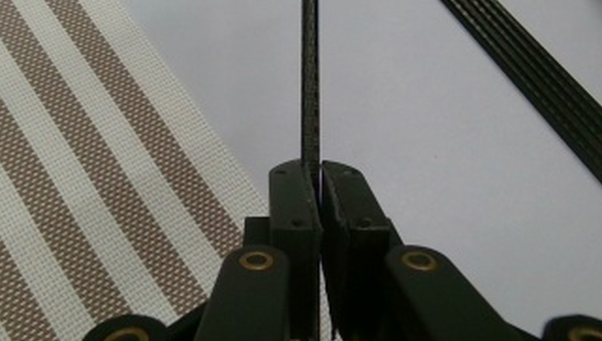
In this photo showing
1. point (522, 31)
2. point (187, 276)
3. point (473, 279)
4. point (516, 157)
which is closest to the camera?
point (187, 276)

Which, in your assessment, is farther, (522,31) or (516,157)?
(522,31)

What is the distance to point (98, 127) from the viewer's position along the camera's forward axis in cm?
15.1

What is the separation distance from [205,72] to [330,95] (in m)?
0.05

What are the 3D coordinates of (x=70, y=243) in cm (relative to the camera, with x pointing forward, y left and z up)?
(13.5, 7.9, -2.5)

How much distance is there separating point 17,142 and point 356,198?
0.13 meters

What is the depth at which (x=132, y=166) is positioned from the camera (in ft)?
0.49

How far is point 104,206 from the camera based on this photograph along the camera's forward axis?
0.467 ft

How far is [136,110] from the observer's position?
157 mm

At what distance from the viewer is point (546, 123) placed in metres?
0.20

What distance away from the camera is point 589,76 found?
0.703 ft

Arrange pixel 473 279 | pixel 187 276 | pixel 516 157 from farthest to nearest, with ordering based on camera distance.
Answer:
pixel 516 157, pixel 473 279, pixel 187 276

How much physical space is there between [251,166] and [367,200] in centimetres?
8.1

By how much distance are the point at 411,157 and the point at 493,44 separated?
0.255 feet

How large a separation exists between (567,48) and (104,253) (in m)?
0.24

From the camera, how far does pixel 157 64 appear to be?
165 mm

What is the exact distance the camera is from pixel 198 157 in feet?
0.51

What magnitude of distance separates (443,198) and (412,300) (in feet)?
0.39

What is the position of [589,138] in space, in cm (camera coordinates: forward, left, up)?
(19.7, -13.4, 1.5)

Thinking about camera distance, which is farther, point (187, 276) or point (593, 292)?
point (593, 292)

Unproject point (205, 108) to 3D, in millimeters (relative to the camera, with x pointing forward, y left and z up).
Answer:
(164, 39, 25)

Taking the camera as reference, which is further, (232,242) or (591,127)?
(591,127)

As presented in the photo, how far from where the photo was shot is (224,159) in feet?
0.52
